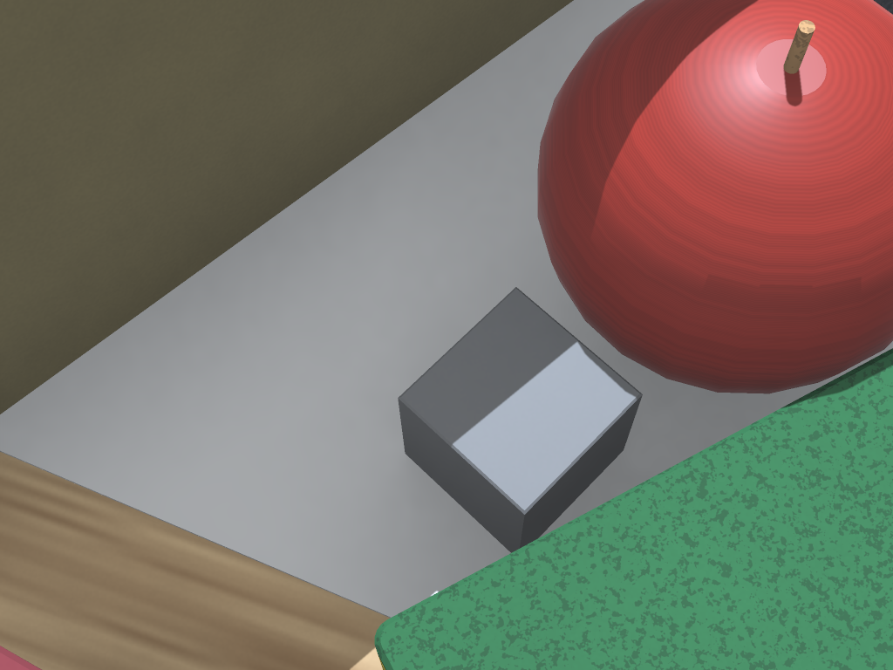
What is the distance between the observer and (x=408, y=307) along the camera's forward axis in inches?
10.41

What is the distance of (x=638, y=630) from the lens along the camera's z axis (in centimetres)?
19.9

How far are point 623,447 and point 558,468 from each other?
34 mm

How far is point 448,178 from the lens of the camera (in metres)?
0.277

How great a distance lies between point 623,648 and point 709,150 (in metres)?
0.080

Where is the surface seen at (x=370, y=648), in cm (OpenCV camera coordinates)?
(-1.4, 5.9, 23.6)

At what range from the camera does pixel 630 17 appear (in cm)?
22.1

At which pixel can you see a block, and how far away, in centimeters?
(517,420), 22.1 centimeters

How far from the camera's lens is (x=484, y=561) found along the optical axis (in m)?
0.242

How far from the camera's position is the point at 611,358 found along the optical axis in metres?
0.259

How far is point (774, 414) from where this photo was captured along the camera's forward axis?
21.4cm

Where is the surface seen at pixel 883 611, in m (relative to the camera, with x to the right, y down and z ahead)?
(0.069, 0.044, 0.200)

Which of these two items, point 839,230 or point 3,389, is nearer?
point 839,230

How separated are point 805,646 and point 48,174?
14.5cm

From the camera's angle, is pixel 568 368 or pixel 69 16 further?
pixel 568 368

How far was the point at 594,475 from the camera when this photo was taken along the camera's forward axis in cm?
24.3

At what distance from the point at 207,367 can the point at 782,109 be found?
0.126 m
